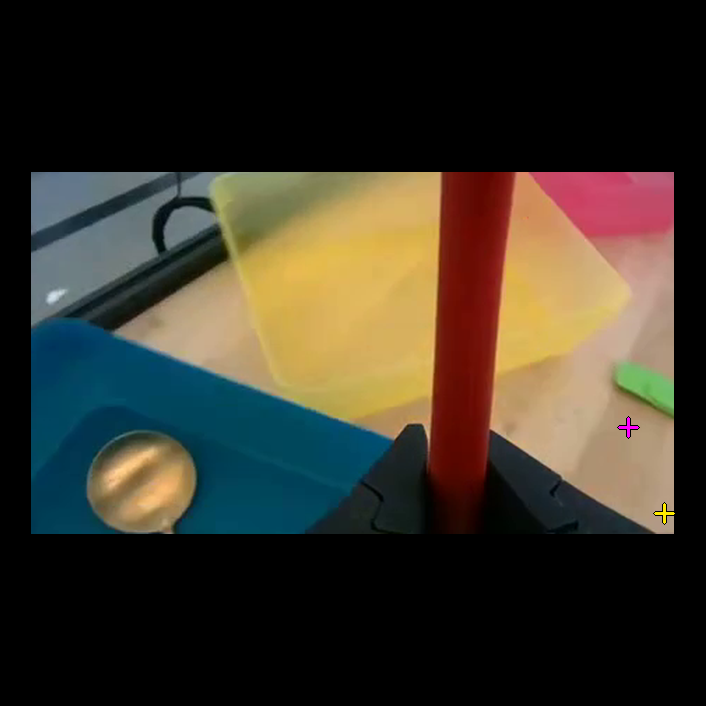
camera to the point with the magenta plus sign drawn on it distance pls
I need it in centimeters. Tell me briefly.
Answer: 31.3 cm from the camera.
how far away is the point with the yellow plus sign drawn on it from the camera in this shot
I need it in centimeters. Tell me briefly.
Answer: About 27.6 cm.
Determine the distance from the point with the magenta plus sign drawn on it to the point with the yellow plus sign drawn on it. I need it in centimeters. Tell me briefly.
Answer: They're about 6.4 cm apart.
